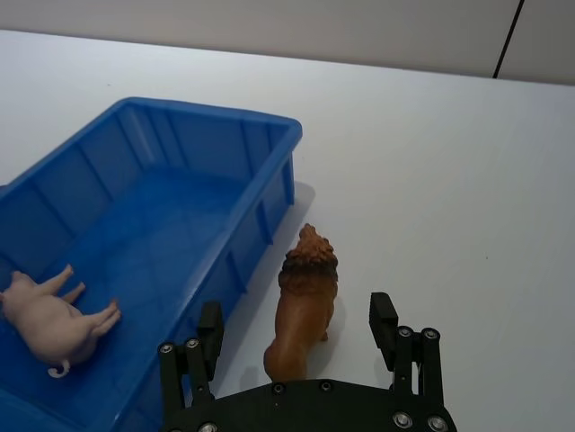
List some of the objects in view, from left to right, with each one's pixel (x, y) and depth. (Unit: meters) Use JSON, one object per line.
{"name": "pink pig figurine", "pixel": [54, 330], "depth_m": 0.208}
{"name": "blue plastic bin", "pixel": [164, 210], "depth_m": 0.318}
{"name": "brown lion figurine", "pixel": [308, 275], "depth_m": 0.191}

